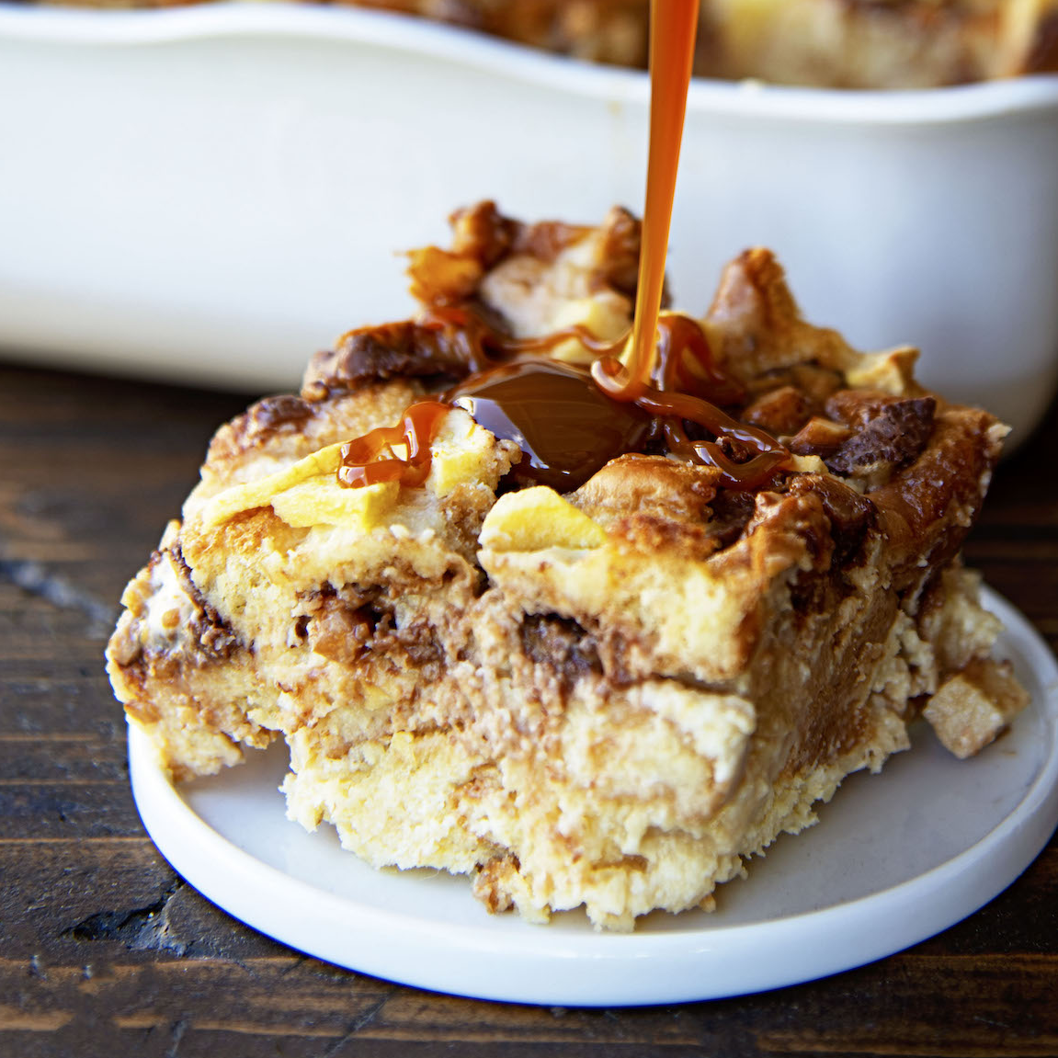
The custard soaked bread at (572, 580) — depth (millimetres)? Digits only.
382
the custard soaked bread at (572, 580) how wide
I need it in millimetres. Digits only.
107
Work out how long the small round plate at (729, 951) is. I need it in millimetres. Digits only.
107
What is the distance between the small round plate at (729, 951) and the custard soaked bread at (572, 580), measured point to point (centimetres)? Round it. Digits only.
5
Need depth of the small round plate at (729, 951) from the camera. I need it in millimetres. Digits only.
385
